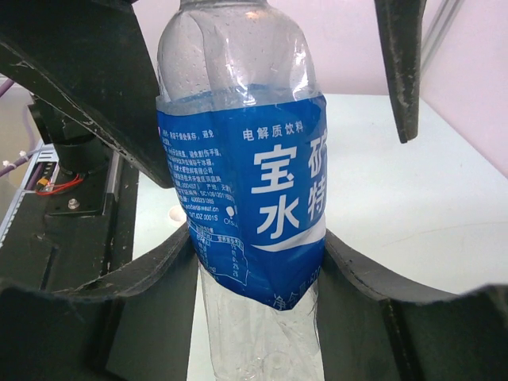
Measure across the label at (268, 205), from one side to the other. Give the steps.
Physical span ≈ 4.7 cm
Edges: (186, 213), (324, 201)
Span in pixels = √((324 - 186)² + (213 - 201)²) = 139 px
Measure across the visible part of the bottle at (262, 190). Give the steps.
Physical span ≈ 5.0 cm
Edges: (177, 190), (325, 190)
Span in pixels = 325 - 177 = 148 px
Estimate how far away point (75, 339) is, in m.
0.051
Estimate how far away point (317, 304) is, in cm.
12.5
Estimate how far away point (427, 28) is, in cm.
74.9
